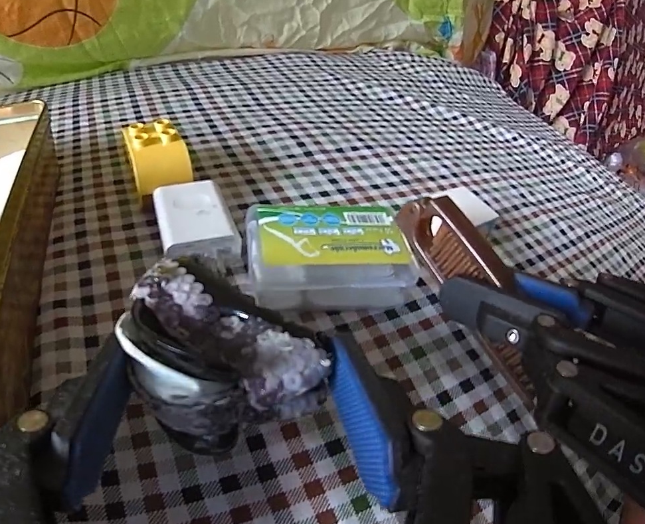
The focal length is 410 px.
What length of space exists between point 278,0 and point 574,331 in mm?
458

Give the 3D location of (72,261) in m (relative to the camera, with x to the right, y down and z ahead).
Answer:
(-0.126, 0.001, 0.178)

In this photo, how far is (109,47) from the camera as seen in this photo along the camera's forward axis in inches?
13.20

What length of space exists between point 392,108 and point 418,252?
274 millimetres

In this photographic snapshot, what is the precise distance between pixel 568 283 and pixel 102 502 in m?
0.281

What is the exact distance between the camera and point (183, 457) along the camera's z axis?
0.416 ft

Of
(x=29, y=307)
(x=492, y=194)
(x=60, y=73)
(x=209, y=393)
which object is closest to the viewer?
(x=209, y=393)

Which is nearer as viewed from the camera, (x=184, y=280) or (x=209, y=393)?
(x=209, y=393)

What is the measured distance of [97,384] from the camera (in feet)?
0.266

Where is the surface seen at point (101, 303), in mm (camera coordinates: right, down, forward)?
(-100, 20, 165)

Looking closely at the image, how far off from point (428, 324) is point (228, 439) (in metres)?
0.119

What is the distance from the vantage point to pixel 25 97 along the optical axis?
0.312 m

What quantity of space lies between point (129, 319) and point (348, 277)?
0.327 feet

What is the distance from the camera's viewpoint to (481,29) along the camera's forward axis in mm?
659

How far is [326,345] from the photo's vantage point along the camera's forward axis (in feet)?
0.375

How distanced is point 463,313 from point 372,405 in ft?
0.256

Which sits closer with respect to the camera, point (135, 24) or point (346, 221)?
point (346, 221)

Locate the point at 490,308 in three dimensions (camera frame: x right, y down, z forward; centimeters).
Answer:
(6.3, 1.7, 14.1)

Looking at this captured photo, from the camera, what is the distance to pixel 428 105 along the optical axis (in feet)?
1.358

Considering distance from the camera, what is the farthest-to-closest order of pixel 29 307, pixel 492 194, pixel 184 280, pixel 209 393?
1. pixel 492 194
2. pixel 29 307
3. pixel 184 280
4. pixel 209 393

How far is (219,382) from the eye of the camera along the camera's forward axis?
0.095 metres

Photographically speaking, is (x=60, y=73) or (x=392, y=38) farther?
(x=392, y=38)

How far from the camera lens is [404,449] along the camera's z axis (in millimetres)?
76
